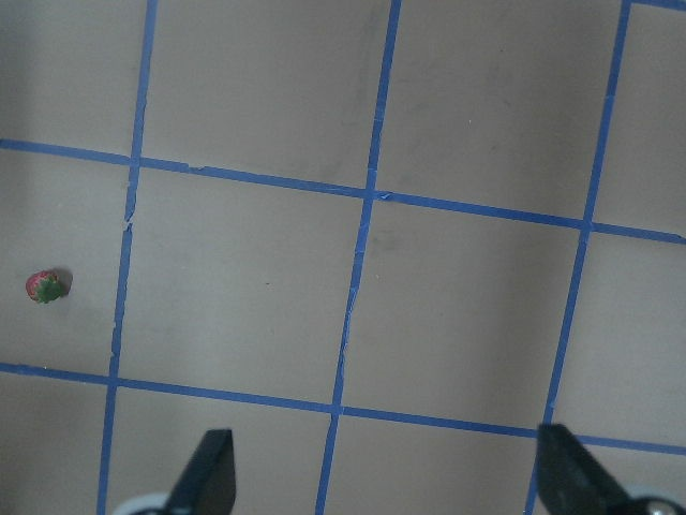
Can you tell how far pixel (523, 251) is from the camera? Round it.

~54cm.

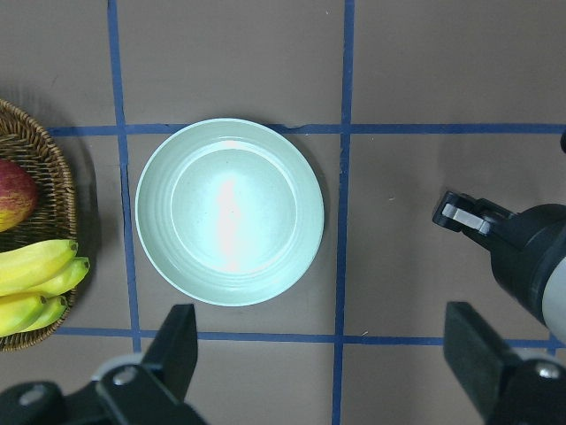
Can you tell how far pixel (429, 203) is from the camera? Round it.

~44cm.

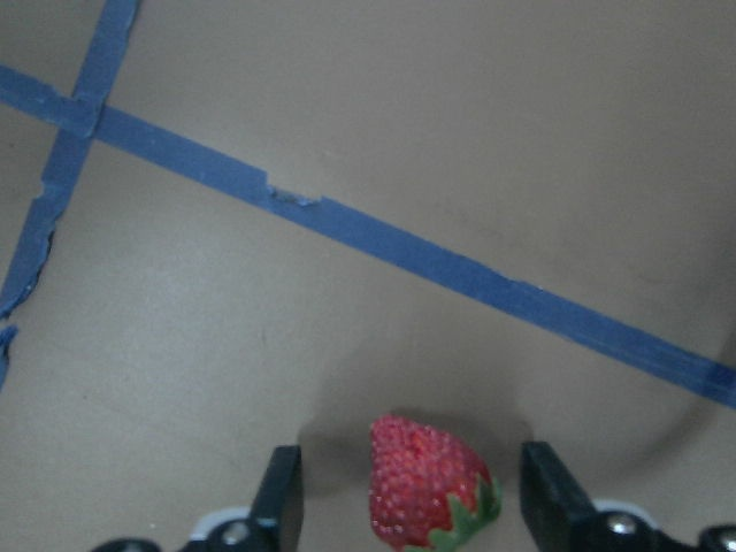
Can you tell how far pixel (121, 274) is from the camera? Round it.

~15cm.

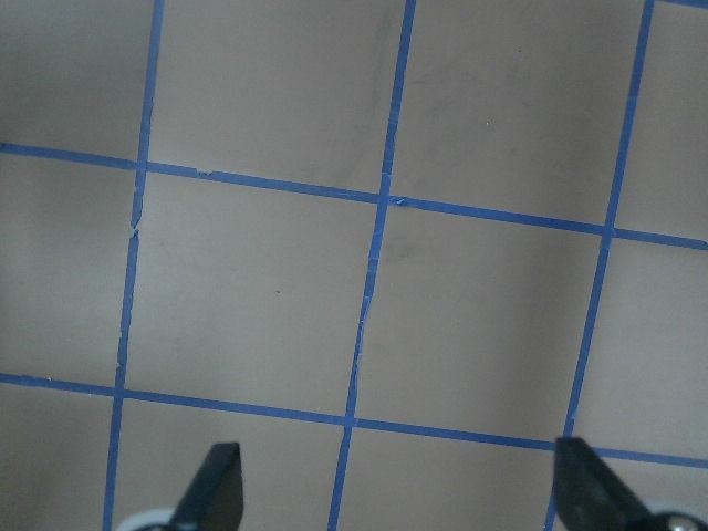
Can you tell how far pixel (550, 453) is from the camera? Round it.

~56cm.

